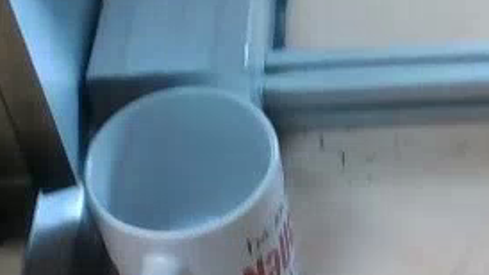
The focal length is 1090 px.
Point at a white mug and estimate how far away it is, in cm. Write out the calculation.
Position in the image: (186, 200)
Edges: (116, 266), (289, 225)
Size in pixels = √((289 − 116)² + (266 − 225)²) = 178 px
Actual size ≈ 7.4 cm
Depth = focal length × actual size ÷ size in pixels = 1090 × 7.4 ÷ 178 = 45.3 cm
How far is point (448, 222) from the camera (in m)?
0.517
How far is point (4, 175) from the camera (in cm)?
50.2
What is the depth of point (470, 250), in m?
0.504
